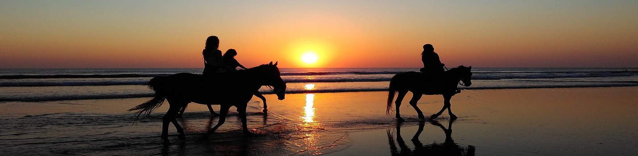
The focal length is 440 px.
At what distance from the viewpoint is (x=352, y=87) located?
21688 millimetres

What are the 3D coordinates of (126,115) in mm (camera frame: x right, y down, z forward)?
(-4237, 822, 9656)

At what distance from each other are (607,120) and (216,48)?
758cm

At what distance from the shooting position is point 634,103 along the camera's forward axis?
1234 cm

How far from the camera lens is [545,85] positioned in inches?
886

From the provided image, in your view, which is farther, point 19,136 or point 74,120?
point 74,120

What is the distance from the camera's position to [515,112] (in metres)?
10.2

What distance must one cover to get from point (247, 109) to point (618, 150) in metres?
7.86

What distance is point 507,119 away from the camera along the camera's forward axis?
8.91 m

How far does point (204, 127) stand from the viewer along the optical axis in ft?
26.2

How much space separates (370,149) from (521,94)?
12.6m

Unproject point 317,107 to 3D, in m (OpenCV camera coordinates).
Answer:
(-0.03, 0.78, 11.52)

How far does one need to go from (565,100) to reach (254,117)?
9719 mm

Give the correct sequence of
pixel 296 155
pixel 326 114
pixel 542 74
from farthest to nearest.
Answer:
pixel 542 74 → pixel 326 114 → pixel 296 155

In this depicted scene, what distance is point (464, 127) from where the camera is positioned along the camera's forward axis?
785cm

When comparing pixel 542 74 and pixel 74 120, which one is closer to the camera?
pixel 74 120

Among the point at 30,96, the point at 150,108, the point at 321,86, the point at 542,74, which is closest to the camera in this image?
the point at 150,108

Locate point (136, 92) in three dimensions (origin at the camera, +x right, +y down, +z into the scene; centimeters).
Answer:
(-747, 59, 1789)

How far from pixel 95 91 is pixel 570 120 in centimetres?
1734

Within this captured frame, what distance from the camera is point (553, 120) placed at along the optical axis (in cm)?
864

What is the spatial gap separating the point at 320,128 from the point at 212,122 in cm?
231

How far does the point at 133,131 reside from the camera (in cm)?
733

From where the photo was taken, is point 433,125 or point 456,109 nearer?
point 433,125
